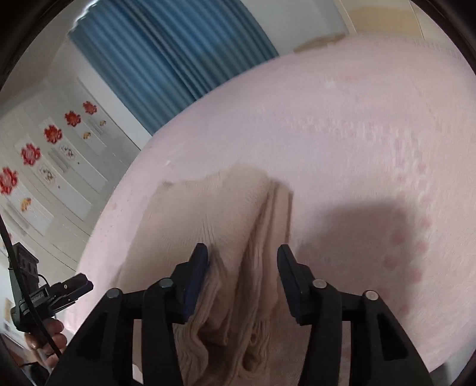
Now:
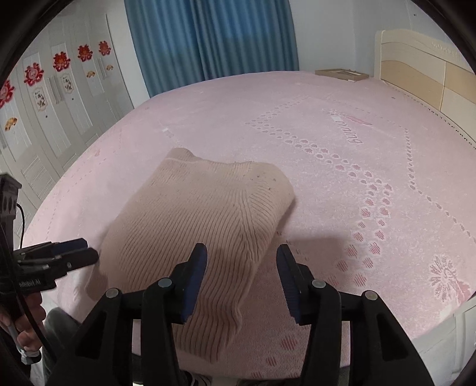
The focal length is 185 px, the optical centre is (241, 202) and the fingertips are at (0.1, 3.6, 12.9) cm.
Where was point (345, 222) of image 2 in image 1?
[381, 198]
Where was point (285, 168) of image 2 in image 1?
[293, 156]
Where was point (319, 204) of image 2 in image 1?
[344, 186]
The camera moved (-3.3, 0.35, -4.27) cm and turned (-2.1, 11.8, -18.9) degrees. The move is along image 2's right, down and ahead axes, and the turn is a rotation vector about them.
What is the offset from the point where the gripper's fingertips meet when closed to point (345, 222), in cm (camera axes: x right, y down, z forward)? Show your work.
Match in image 1: (381, 198)
Lens distortion: too large to triangulate
Depth ≈ 19.2 cm
Right of the camera ≈ 12.4 cm
Down from the camera ≈ 2.3 cm
From the fingertips = (right, down, depth) − fingertips = (12.4, 2.3, 19.2) − (0.1, 3.6, 12.9) = (12.3, -1.3, 6.3) cm
Between the fingers? no
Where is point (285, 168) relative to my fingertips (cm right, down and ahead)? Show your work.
Match in image 1: (293, 156)
Lens distortion: small
With the camera's turn undone = (293, 156) rotated by (2.1, -11.8, 18.9) degrees = (267, 164)
Disparity in x = 267 − 285 = -18 px
Pixels from centre = 267 − 241 = 26 px
Depth = (focal length × move right − pixels from centre × move ahead) / disparity = (185 × (-3.3) − 26 × (-4.27)) / (-18) = (-610.5 − (-111.02)) / (-18) = -499.48 / (-18) = 27.7 cm
Right of the camera ≈ 6.9 cm
Down from the camera ≈ -5.4 cm
From the fingertips = (right, down, depth) − fingertips = (6.9, -5.4, 27.7) − (0.1, 3.6, 12.9) = (6.8, -9.0, 14.8) cm
Between the fingers? no
